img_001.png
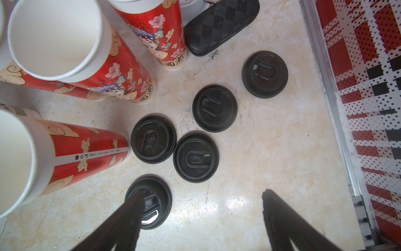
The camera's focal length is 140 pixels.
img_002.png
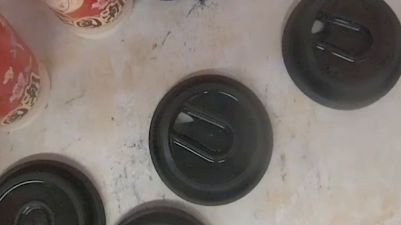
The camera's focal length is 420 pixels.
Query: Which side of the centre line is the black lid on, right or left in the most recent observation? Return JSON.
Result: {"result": "right"}
